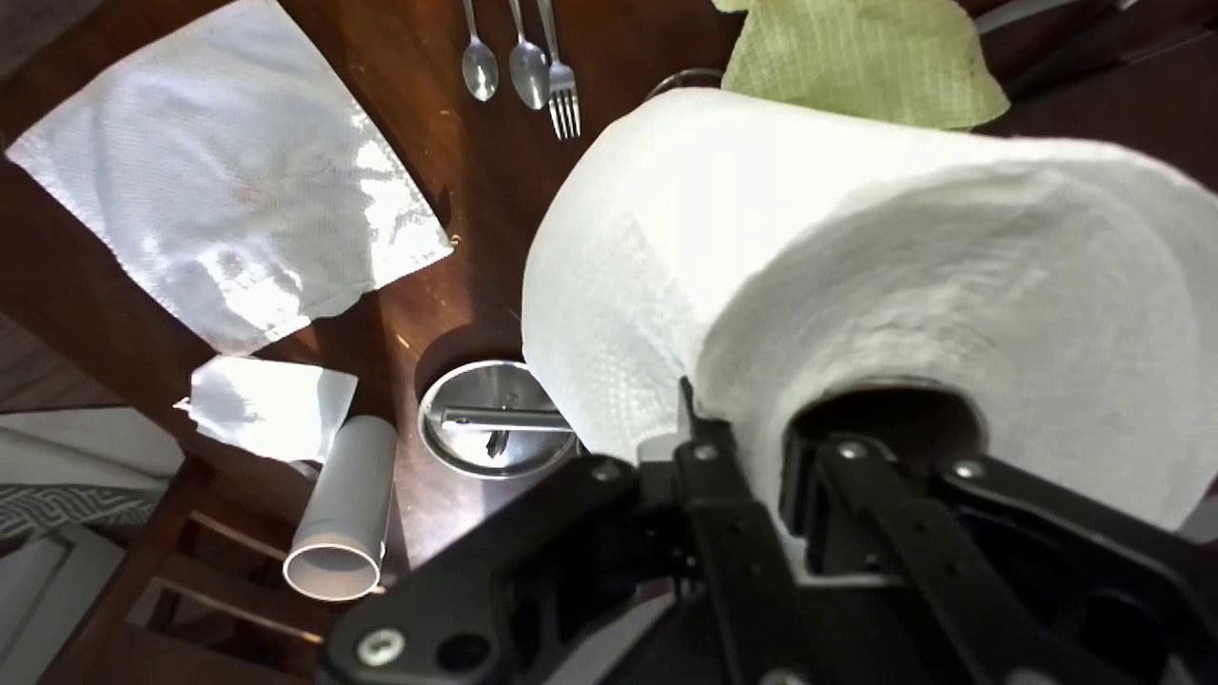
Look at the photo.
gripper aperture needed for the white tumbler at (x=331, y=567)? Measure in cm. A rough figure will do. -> 8
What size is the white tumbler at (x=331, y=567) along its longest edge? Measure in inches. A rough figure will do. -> 8
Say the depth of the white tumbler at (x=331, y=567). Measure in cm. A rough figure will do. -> 72
